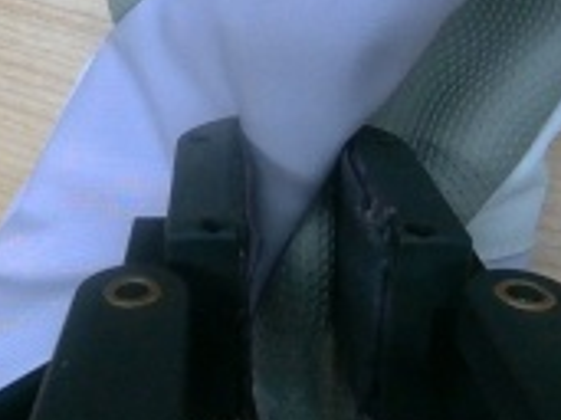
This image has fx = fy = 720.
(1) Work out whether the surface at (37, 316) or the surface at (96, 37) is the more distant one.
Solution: the surface at (96, 37)
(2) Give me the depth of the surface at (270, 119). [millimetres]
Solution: approx. 88 mm
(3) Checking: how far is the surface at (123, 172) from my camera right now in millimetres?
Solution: approx. 100 mm
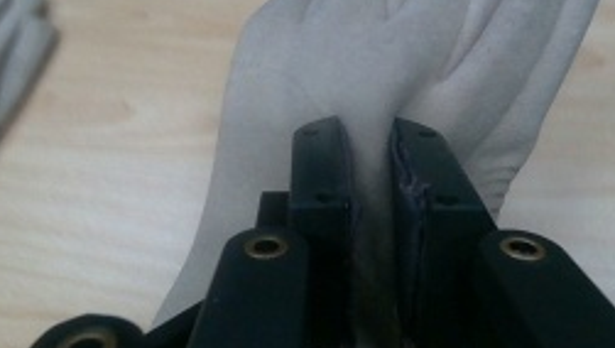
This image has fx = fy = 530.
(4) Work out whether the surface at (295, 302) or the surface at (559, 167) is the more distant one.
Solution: the surface at (559, 167)
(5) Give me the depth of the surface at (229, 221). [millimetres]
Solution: approx. 155 mm
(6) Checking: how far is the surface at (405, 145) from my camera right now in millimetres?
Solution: approx. 94 mm
